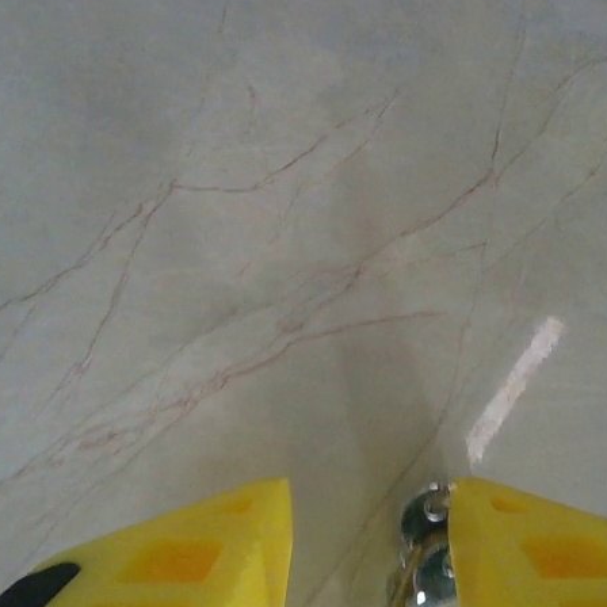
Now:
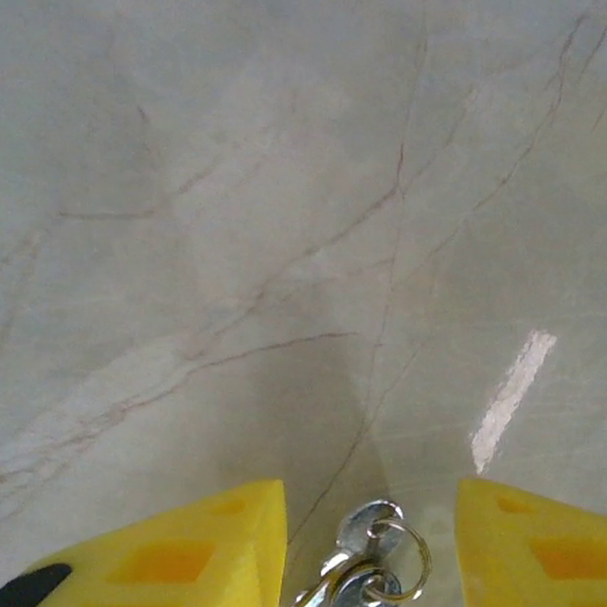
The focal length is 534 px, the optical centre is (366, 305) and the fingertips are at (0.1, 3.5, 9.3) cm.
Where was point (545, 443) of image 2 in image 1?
out of view
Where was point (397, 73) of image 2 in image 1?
[496, 61]
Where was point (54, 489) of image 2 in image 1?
[160, 448]
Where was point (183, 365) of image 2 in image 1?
[282, 336]
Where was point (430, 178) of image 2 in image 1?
[522, 166]
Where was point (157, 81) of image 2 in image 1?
[267, 60]
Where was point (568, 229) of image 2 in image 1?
out of view
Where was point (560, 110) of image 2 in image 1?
out of view
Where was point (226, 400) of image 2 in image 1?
[321, 372]
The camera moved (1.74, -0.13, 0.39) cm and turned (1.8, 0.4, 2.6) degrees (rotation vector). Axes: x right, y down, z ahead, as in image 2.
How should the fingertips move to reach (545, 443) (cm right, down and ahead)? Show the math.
Match in image 1: out of view, so can't triangulate
Estimated depth ≈ 10.8 cm
Right of the camera = (x - centre x) * depth / focal length = (545 - 366) * 10.8 / 534 = 3.6 cm
Down from the camera = (y - centre y) * depth / focal length = (443 - 305) * 10.8 / 534 = 2.8 cm
From the fingertips = (right, down, depth) - fingertips = (3.6, 2.8, 10.8) - (0.1, 3.5, 9.3) = (3.5, -0.7, 1.5) cm
Between the fingers? no
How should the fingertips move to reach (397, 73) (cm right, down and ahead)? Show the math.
Match in image 1: (496, 61)
Lens distortion: small
Corrected for the turn = (496, 61) rotated by (-1.8, -0.4, -2.6) degrees = (480, 76)
Disparity in x = 480 - 397 = 83 px
Pixels from centre = 480 - 366 = 114 px
Depth = (focal length * move right - pixels from centre * move ahead) / disparity = (534 * 1.74 - 114 * 0.39) / 83 = (929.16 - 44.46) / 83 = 884.7 / 83 = 10.7 cm
Right of the camera = (x - centre x) * depth / focal length = (397 - 366) * 10.7 / 534 = 0.6 cm
Down from the camera = (y - centre y) * depth / focal length = (73 - 305) * 10.7 / 534 = -4.6 cm
From the fingertips = (right, down, depth) - fingertips = (0.6, -4.6, 10.7) - (0.1, 3.5, 9.3) = (0.5, -8.1, 1.4) cm
Between the fingers? no
